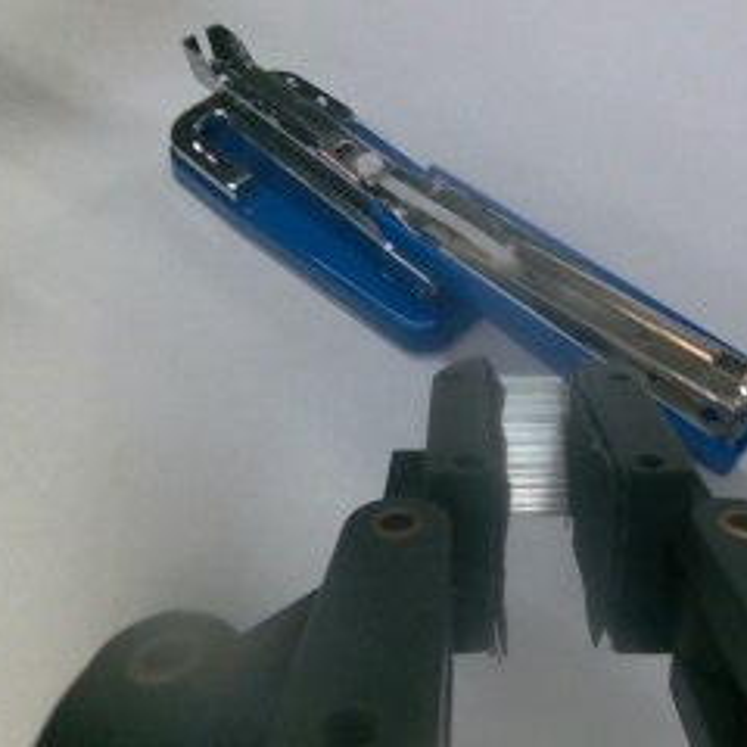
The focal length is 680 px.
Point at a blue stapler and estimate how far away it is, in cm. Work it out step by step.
Pixel: (427, 256)
Edges: (404, 347), (495, 202)
Span in pixels = sqrt((495 - 404)^2 + (347 - 202)^2) = 171 px
Actual span: about 4.8 cm
Depth = focal length * actual span / span in pixels = 680 * 4.8 / 171 = 19.1 cm
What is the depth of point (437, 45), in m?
0.277
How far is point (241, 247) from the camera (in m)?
0.221
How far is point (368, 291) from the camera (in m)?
0.196
